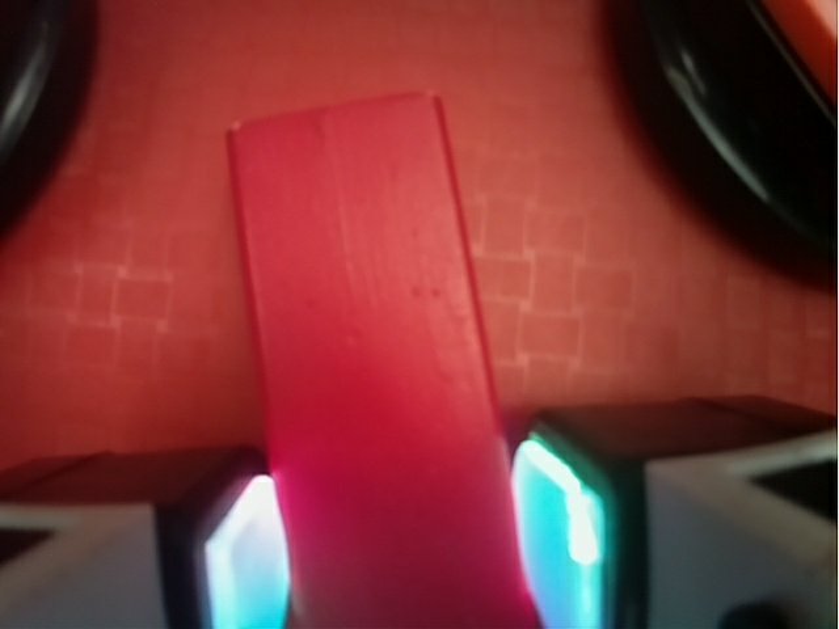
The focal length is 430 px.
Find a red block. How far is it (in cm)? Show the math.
Pixel: (388, 452)
Endpoints: (264, 393), (487, 357)
Apparent span = √((487 − 264)² + (393 − 357)²) = 226 px
Physical span ≈ 2.8 cm
Distance = focal length × physical span ÷ apparent span = 430 × 2.8 ÷ 226 = 5.3 cm
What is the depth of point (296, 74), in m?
0.071
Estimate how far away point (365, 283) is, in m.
0.053
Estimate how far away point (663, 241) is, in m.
0.070
